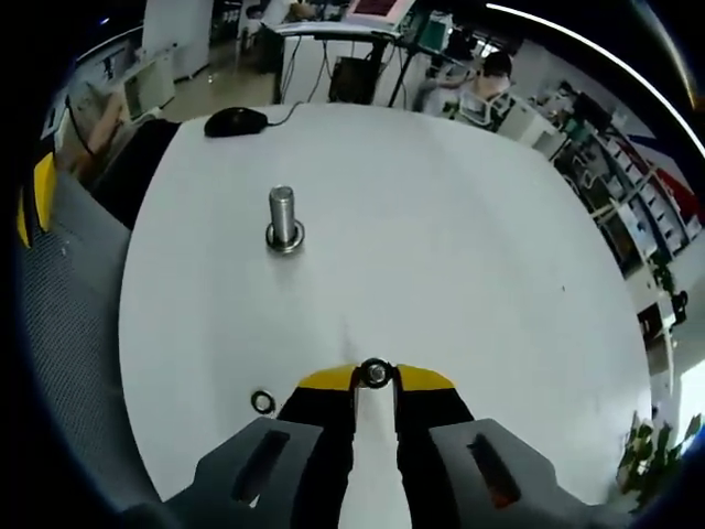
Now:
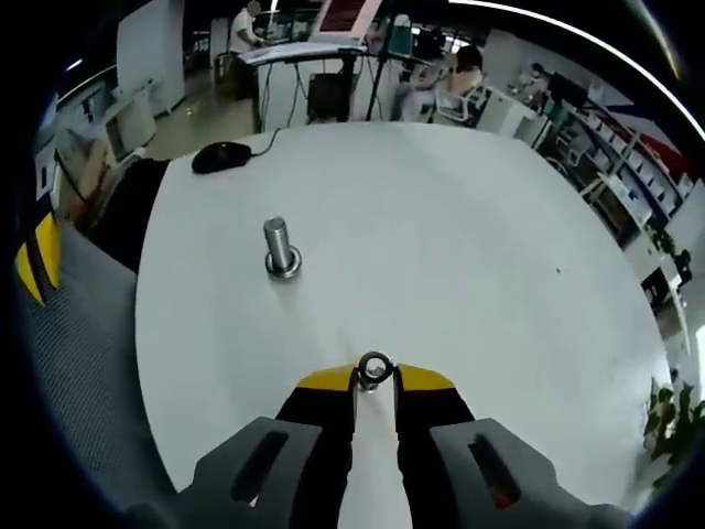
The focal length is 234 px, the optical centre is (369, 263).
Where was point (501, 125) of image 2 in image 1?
[521, 134]
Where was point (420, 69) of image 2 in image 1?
[447, 68]
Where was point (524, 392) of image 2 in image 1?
[515, 407]
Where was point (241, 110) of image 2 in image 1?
[263, 84]
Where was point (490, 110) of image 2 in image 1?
[512, 119]
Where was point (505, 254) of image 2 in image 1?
[514, 261]
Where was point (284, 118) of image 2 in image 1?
[305, 95]
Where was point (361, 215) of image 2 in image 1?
[374, 199]
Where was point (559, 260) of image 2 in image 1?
[564, 277]
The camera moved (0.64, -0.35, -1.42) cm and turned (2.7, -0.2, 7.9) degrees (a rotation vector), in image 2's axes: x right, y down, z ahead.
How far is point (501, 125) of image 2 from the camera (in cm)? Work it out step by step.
Match in image 1: (521, 134)
Lens distortion: too large to triangulate
Depth by eye ≈ 243.0 cm
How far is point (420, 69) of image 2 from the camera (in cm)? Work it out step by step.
Match in image 1: (447, 68)
Lens distortion: too large to triangulate
Depth by eye ≈ 206.3 cm
